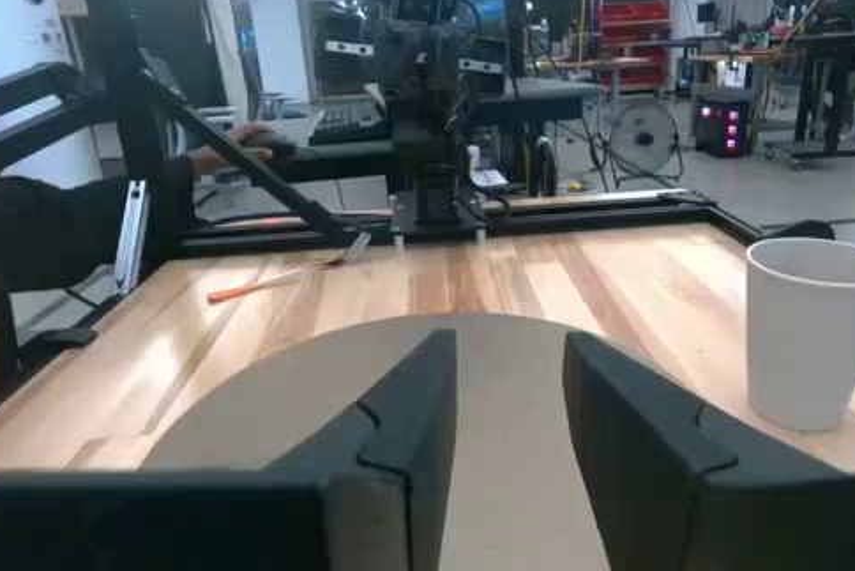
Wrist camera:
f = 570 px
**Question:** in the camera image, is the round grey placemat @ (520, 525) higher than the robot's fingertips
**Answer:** no

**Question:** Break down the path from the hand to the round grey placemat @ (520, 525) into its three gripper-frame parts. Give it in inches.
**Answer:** right 1 in, then down 7 in, then forward 6 in

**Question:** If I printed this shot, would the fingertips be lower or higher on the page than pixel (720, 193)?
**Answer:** lower

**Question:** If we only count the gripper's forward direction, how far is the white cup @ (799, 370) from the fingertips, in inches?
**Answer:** approx. 8 in

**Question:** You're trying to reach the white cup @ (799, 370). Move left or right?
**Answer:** right

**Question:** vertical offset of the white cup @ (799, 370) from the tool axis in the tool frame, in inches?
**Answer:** down 5 in

